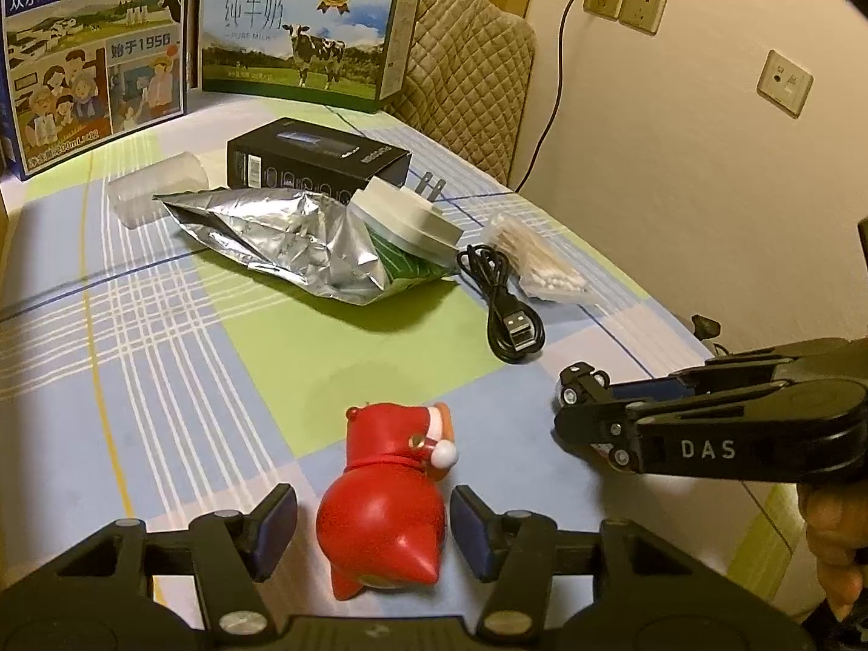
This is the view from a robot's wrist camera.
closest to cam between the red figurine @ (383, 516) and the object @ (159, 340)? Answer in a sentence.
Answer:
The red figurine is in front.
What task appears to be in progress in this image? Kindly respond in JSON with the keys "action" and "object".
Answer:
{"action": "grasping or releasing", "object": "red figurine"}
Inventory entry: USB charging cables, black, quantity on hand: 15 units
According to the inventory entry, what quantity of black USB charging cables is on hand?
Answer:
The quantity on hand is 15 units.
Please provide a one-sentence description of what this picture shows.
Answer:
A gripper's jaws are positioned around a red figurine on a table with a checked cloth, with a second gripper at the right and various household items and cartons farther back.
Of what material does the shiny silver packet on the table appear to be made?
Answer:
It appears to be made of metallic foil or foil-lined plastic film.
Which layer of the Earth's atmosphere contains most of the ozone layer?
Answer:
The stratosphere
